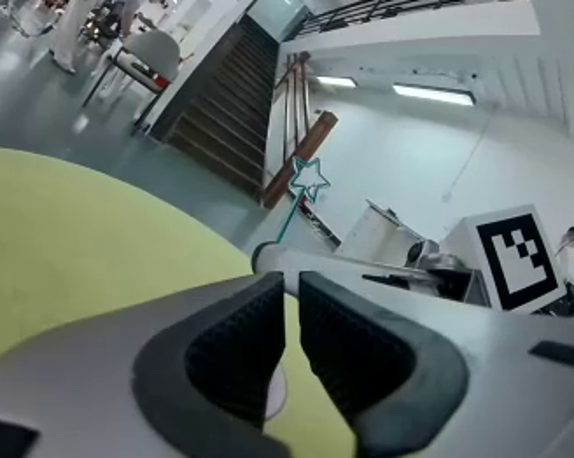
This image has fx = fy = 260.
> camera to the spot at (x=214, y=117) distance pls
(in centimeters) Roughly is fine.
271 cm.
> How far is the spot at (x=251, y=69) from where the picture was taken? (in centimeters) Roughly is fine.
375 cm.
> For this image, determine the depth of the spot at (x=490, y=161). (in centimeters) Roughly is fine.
232 cm.
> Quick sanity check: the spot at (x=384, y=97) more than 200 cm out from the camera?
Yes.
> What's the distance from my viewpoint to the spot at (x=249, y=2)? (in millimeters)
1812 mm.
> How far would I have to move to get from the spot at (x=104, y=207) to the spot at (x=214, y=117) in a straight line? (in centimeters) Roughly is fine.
274 cm.
